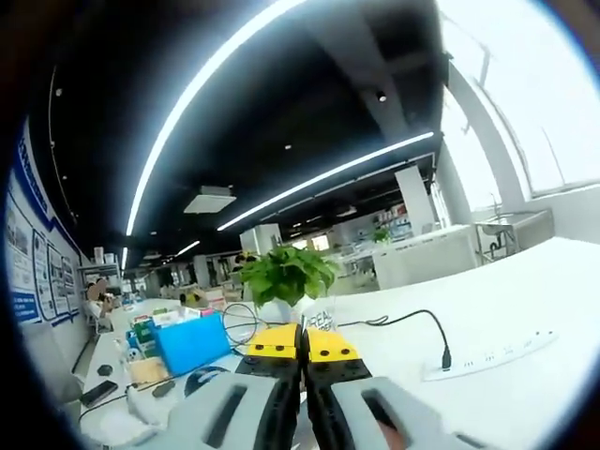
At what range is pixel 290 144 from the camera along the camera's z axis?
2.92 meters

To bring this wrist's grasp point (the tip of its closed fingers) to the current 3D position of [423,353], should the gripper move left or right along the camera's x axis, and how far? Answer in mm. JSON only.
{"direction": "right", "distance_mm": 210}

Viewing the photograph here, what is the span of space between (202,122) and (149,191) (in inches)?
75.30

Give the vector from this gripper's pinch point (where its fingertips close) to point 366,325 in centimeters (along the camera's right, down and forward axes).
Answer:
(15.2, 22.9, 40.7)

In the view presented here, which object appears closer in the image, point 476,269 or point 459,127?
point 476,269

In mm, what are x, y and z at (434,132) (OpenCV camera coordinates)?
(2505, -2012, 3125)

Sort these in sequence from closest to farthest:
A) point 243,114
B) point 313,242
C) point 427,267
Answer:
point 427,267, point 243,114, point 313,242

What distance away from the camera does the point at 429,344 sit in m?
0.32

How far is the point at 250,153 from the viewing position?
2859mm

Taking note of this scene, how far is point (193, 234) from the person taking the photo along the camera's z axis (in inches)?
195.47

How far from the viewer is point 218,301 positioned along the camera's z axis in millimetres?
1064

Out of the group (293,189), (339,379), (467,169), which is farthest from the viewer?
(293,189)

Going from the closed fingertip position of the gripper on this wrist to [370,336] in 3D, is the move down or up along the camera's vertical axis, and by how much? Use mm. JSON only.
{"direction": "down", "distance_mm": 221}

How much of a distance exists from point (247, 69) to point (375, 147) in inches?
108.96

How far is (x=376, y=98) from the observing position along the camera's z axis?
2.20 metres

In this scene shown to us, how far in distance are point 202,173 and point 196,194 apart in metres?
0.68

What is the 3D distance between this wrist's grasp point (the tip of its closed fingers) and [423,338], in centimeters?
37.5

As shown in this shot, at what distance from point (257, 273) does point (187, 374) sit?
415mm

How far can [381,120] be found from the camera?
2690 mm

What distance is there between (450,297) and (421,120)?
349.1 cm

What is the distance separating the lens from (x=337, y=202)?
528.3 cm

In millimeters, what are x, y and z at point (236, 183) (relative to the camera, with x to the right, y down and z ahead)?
(-1451, -931, 3593)

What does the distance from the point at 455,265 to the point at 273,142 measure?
2808 mm

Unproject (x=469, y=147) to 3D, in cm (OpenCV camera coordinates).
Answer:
(233.9, -124.3, 206.4)

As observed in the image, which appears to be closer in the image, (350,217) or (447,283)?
(447,283)

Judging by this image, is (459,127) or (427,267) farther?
(459,127)

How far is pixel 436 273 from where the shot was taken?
30.30 inches
